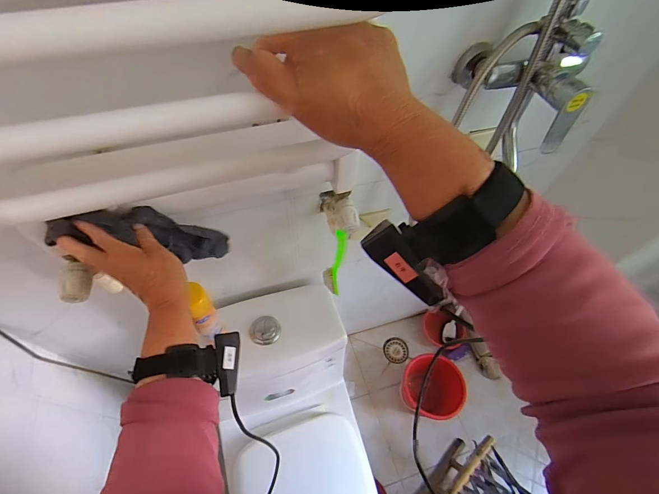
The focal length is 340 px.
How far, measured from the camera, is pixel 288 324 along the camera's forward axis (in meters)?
0.855

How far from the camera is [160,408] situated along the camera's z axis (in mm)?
320

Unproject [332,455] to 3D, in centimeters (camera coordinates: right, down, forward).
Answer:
(0.6, 52.4, 85.6)

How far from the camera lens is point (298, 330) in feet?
2.780

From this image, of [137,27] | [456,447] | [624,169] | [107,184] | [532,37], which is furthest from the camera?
[456,447]

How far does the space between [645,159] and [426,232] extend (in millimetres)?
815

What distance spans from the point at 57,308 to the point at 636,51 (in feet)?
4.033

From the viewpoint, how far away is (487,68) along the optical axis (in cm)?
45.2

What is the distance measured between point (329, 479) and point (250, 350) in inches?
14.40

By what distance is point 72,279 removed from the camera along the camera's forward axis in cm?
43.6

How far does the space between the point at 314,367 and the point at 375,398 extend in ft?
2.014

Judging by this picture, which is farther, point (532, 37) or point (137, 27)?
point (532, 37)

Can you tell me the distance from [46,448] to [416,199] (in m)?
0.877

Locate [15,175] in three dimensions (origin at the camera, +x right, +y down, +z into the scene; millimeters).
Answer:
(-315, -72, 341)

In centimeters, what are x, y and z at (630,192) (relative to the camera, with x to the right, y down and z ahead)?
(68.0, -12.4, 76.9)

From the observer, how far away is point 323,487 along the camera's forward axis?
0.825 m

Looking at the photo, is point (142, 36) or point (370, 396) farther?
point (370, 396)

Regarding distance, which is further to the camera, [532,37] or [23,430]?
[23,430]

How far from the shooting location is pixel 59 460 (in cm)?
68.6

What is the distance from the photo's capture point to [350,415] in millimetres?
945

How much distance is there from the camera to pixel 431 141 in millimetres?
209

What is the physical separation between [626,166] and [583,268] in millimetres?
827

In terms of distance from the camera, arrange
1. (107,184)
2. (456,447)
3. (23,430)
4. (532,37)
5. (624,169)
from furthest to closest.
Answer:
(456,447)
(624,169)
(23,430)
(532,37)
(107,184)
